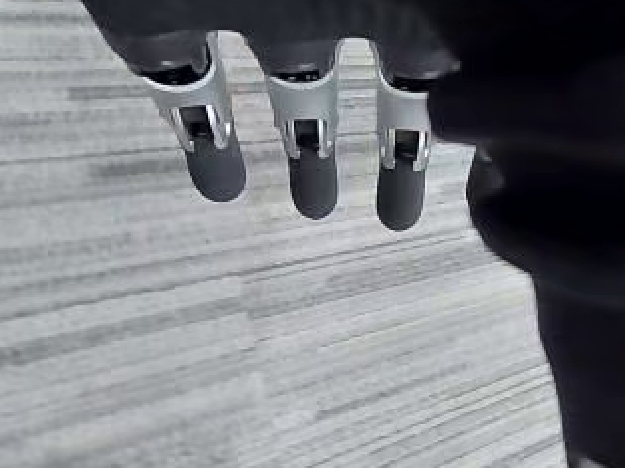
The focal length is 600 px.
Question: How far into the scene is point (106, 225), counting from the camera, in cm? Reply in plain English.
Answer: It's 58.5 cm away.

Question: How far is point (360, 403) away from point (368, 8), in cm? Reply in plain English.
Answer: Approximately 63.7 cm.

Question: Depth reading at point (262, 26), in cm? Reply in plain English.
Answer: 10.4 cm.

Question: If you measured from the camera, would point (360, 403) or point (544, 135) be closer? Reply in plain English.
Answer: Closer: point (544, 135)

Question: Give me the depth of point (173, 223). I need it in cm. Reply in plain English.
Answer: It's about 61.0 cm away.

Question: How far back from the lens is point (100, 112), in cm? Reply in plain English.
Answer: Estimated at 59.2 cm.

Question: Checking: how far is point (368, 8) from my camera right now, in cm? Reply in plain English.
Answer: Maybe 9.3 cm.

